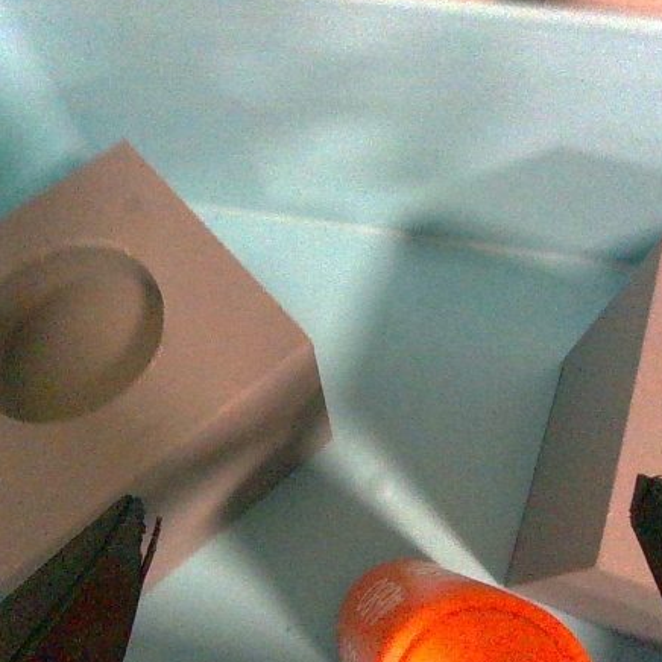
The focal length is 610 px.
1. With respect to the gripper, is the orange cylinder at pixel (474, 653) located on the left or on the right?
right
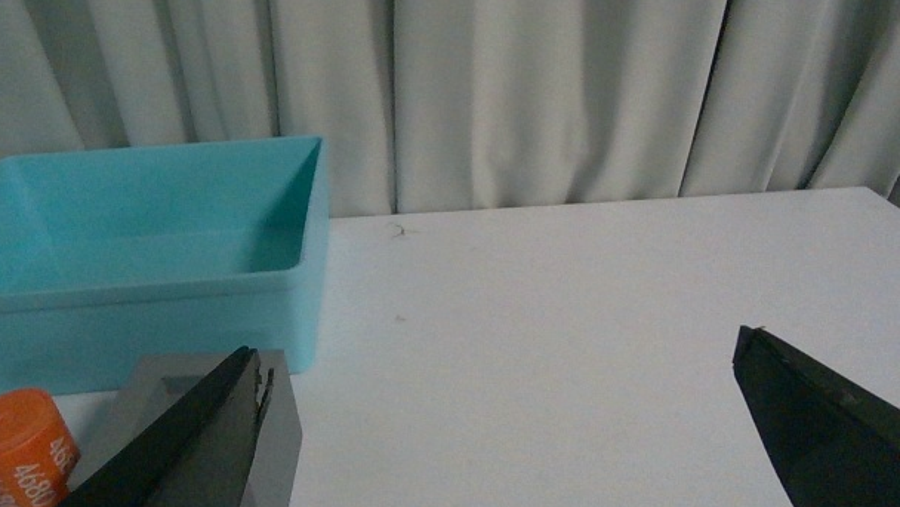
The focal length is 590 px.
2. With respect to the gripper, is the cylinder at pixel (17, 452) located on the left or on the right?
left
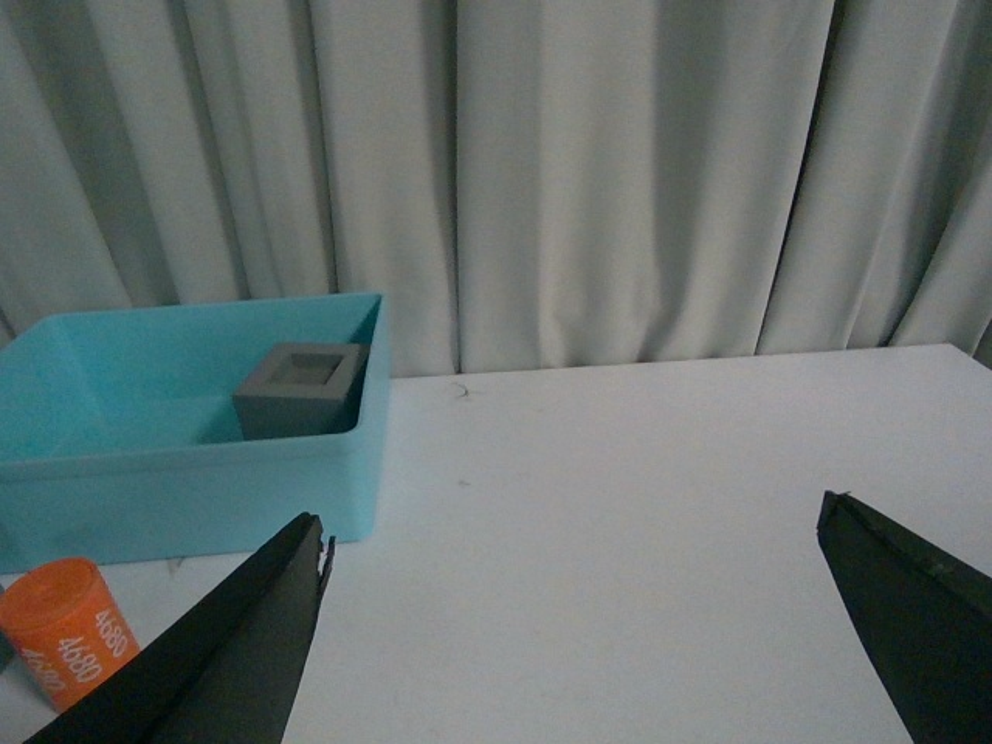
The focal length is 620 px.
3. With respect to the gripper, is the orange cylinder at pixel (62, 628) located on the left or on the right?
left
